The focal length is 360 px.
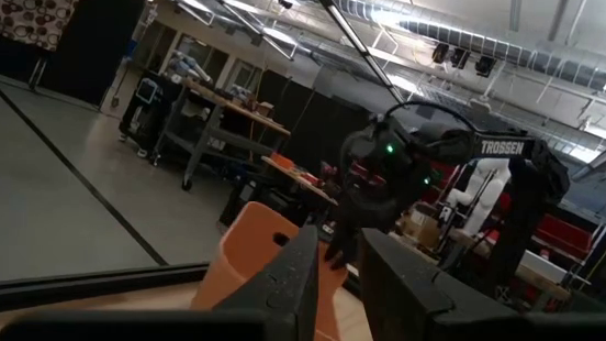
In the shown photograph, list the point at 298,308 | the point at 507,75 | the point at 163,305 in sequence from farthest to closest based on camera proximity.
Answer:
the point at 507,75 → the point at 163,305 → the point at 298,308

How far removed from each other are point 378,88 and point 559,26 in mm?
2303

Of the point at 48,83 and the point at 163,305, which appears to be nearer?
the point at 163,305

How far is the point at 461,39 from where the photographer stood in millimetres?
3203

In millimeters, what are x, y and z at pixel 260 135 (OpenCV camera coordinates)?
(-502, -409, 4271)

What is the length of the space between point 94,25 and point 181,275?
4.930 meters

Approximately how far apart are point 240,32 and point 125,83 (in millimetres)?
1734

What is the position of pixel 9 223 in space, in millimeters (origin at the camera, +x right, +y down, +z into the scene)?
(-1525, 277, 1846)

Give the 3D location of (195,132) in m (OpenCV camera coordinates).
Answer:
(-1.215, -0.428, 4.076)

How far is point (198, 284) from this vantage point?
0.521 meters

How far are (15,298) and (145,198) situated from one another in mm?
2868

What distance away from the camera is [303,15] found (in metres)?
4.596

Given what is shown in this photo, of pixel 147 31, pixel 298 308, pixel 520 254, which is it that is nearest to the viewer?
pixel 298 308

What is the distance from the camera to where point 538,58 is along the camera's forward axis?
9.479ft

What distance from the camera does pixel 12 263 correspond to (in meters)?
1.586

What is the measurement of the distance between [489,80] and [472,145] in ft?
12.086

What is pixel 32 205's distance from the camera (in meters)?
2.104

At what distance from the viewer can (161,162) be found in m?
4.148

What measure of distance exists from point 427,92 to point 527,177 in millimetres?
4132

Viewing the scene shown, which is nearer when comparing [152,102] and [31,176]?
[31,176]

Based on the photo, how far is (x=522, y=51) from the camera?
9.572 ft

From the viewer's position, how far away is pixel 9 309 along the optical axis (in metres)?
0.323
